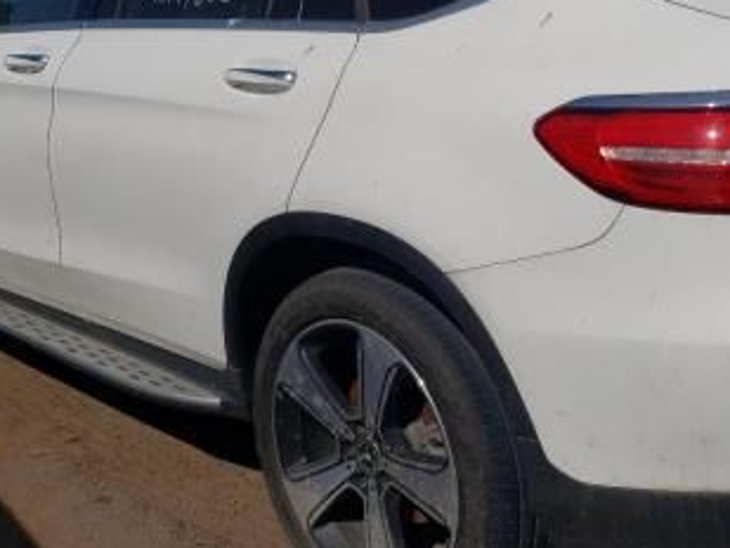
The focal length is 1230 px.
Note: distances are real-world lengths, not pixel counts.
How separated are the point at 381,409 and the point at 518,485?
38 centimetres

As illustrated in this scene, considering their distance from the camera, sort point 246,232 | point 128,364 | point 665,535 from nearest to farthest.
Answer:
1. point 665,535
2. point 246,232
3. point 128,364

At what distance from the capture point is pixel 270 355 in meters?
2.88

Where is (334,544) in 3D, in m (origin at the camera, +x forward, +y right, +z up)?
(2.94, -0.07, -0.63)

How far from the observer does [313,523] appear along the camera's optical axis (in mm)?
2940

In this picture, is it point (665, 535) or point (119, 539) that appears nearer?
point (665, 535)

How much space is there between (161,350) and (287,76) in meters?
0.92

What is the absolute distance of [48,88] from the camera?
3501 mm

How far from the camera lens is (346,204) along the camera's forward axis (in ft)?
8.37

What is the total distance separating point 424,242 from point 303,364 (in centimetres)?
57

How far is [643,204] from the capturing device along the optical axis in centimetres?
210

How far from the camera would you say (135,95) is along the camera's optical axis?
3162 millimetres

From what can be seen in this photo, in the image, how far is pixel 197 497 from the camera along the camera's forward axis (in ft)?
11.5

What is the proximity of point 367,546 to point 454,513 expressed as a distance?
37cm

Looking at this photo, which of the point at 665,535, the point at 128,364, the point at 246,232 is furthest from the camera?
the point at 128,364

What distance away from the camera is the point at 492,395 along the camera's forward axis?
240 cm

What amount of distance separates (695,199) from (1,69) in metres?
2.39

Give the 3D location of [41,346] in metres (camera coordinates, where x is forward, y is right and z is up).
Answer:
(3.78, -0.96, -0.21)

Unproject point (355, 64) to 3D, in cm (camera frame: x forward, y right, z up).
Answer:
(260, -2, 44)

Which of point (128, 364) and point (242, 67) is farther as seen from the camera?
point (128, 364)

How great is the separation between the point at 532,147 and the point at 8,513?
6.43 ft

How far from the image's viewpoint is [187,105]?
2.99 metres
